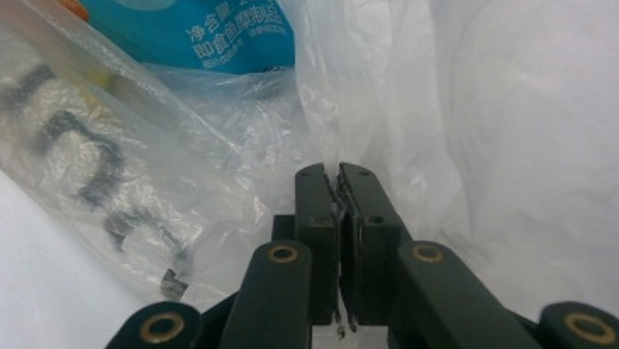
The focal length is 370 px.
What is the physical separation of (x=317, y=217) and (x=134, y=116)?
3.14 inches

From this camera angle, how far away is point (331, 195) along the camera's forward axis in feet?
0.310

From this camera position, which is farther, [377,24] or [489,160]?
[377,24]

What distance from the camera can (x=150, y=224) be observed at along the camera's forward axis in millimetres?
106

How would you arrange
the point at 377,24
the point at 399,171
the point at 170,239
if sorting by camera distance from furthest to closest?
the point at 377,24 → the point at 399,171 → the point at 170,239

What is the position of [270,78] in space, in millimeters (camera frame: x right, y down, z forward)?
(-15, -37, 141)

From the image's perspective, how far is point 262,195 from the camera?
11.7 centimetres

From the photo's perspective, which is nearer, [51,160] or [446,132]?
[51,160]

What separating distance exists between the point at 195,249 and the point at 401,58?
0.111 meters

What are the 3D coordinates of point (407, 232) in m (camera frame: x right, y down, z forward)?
(0.021, 0.012, 0.079)

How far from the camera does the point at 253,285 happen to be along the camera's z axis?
6.3cm

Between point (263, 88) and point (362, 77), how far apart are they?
0.126 ft

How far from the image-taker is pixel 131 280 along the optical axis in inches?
3.90

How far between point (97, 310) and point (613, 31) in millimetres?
200

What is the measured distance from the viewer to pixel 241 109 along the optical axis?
137 millimetres

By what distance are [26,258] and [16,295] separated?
12mm

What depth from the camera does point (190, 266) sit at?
4.03 inches

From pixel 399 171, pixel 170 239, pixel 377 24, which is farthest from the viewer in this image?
pixel 377 24

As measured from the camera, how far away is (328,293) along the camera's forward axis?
3.06 inches

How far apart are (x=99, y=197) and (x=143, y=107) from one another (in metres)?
0.035

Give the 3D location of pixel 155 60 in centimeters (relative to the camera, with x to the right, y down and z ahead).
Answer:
(-5.0, -3.7, 11.8)

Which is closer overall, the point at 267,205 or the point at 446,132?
the point at 267,205

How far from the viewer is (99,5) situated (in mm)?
112
